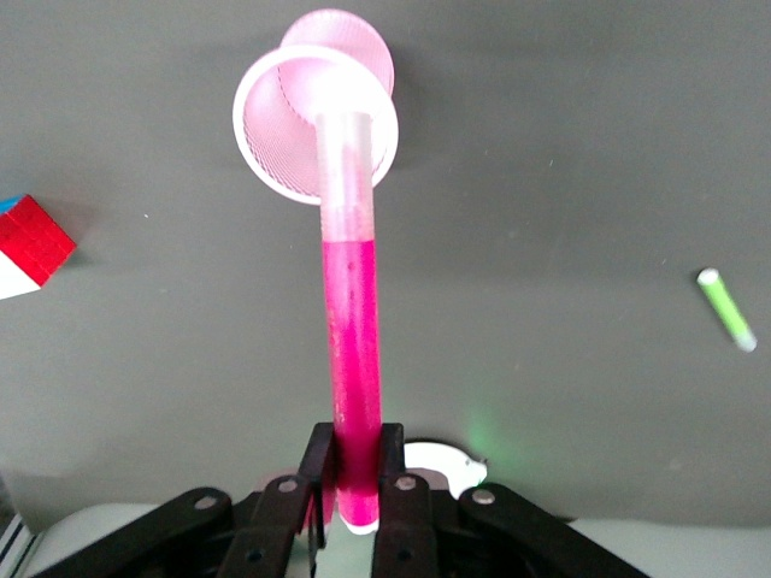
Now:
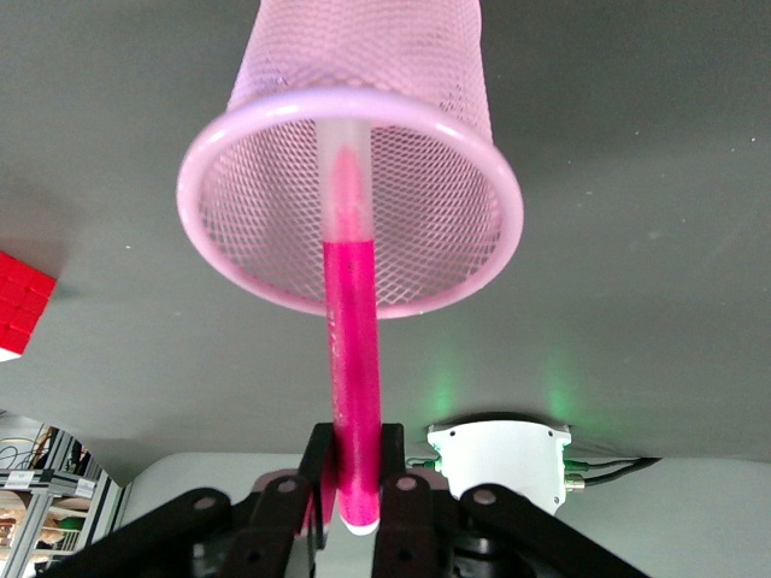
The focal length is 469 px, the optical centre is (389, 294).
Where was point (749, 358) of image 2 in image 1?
[608, 370]
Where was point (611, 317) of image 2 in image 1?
[497, 315]
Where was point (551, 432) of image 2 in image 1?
[468, 462]
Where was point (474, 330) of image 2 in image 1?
[396, 324]
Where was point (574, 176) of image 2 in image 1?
[454, 181]
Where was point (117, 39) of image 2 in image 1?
[193, 60]
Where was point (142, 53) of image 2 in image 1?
[205, 70]
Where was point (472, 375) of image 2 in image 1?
[397, 381]
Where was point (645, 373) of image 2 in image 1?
[534, 386]
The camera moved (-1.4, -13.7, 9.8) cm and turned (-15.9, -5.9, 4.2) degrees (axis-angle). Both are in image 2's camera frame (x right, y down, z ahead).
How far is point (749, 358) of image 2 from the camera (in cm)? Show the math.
In image 1: (608, 370)
Lens distortion: small
Without the rotation = (608, 370) rotated by (15.9, 5.9, -4.2) degrees = (670, 220)
Disparity in y = 220 − 358 = -138 px
Pixels from centre = 220 − 294 = -74 px
Depth = (focal length × move down − pixels from centre × move ahead) / disparity = (469 × (-13.7) − (-74) × 9.8) / (-138) = (-6425.3 − (-725.2)) / (-138) = -5700.1 / (-138) = 41.3 cm
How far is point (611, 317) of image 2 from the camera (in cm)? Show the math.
In image 1: (497, 315)
Lens distortion: small
Without the rotation = (497, 315) rotated by (15.9, 5.9, -4.2) degrees = (550, 171)
Disparity in y = 171 − 317 = -146 px
Pixels from centre = 171 − 294 = -123 px
Depth = (focal length × move down − pixels from centre × move ahead) / disparity = (469 × (-13.7) − (-123) × 9.8) / (-146) = (-6425.3 − (-1205.4)) / (-146) = -5219.9 / (-146) = 35.8 cm
